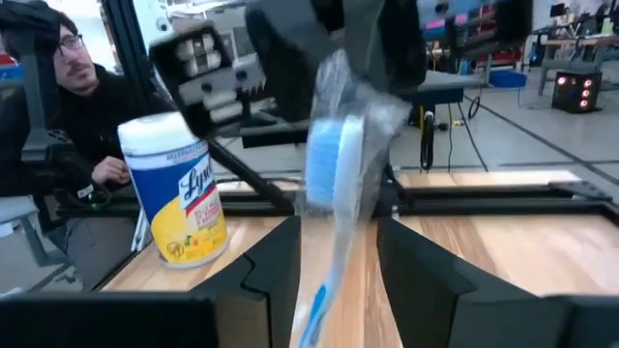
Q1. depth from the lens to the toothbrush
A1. approx. 8.9 cm

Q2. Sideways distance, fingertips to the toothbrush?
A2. left: 0.3 cm

